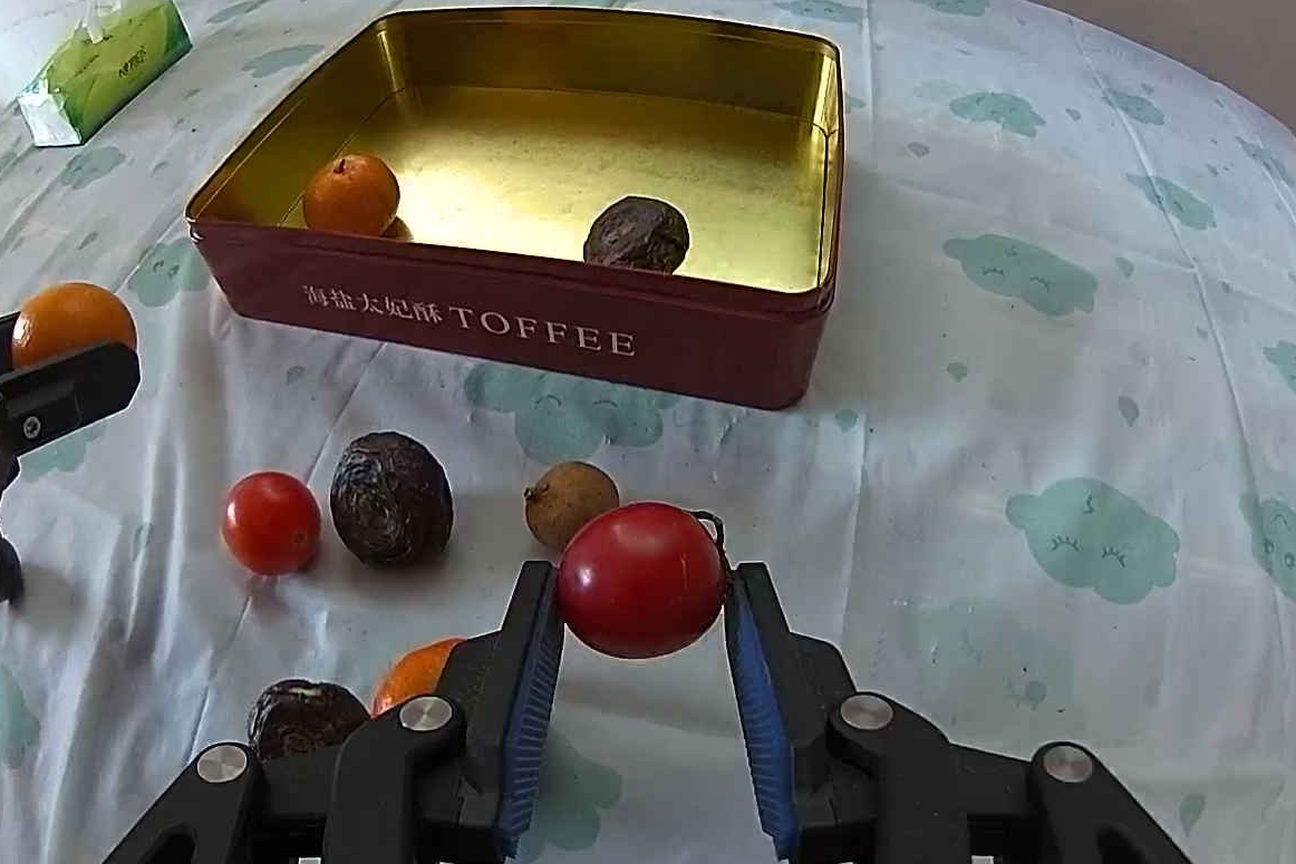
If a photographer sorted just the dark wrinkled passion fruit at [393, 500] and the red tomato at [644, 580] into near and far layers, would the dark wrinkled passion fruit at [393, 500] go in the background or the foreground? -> the background
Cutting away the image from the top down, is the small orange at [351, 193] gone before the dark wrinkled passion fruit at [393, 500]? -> yes
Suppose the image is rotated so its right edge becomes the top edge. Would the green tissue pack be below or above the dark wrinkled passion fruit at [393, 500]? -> below
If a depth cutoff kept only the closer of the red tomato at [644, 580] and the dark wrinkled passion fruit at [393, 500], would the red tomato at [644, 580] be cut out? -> no
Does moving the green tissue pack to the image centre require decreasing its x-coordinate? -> no
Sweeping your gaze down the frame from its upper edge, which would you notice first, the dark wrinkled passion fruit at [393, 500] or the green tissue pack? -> the green tissue pack
